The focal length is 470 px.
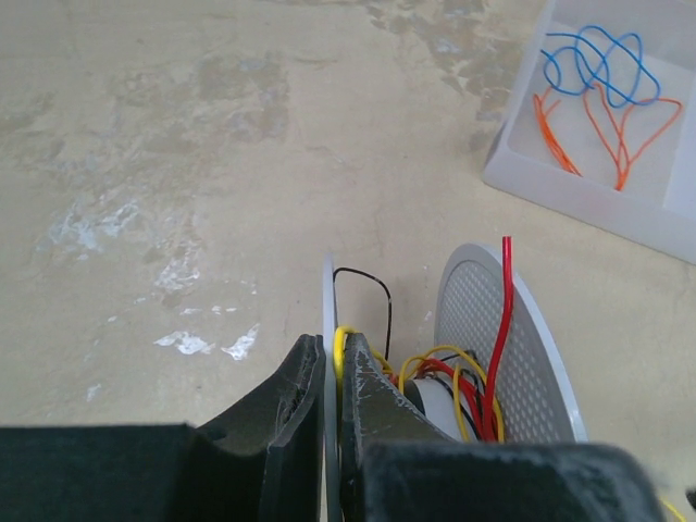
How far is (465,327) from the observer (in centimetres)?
19.1

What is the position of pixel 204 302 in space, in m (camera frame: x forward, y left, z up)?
(0.343, 0.104, -0.031)

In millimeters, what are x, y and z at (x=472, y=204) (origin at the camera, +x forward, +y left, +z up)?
(363, -97, 44)

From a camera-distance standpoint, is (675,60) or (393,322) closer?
(393,322)

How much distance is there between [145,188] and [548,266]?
0.315 metres

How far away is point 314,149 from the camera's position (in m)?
0.372

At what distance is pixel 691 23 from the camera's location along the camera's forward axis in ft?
1.167

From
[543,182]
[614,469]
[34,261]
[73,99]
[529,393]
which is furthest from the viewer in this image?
[73,99]

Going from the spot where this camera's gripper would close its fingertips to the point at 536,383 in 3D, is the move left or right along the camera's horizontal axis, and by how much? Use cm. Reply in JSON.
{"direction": "right", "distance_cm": 5.9}

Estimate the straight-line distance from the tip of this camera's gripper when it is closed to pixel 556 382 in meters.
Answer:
0.065

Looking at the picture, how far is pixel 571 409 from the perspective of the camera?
0.396 feet

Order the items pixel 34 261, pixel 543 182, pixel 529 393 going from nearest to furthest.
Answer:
pixel 529 393, pixel 543 182, pixel 34 261

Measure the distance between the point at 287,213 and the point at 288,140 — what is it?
6.1 cm

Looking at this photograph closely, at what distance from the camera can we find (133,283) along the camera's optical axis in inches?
13.62

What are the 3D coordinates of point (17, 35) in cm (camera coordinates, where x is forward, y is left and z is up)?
(39.3, 27.3, 18.7)

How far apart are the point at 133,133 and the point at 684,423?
47.0 centimetres

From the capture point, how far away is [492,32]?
399 millimetres

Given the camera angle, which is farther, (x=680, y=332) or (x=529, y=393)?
(x=680, y=332)

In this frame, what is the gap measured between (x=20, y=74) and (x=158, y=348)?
25.5cm

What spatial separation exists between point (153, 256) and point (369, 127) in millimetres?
194

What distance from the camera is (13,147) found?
0.370 meters

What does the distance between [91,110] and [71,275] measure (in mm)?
135

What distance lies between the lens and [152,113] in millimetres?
377

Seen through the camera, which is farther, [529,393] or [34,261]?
[34,261]

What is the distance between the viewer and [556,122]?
1.227 ft

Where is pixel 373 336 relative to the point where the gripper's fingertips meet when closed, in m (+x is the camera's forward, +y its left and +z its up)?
(0.190, -0.022, -0.028)

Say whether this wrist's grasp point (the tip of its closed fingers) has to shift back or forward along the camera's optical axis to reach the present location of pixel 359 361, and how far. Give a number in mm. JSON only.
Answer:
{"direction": "back", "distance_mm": 35}
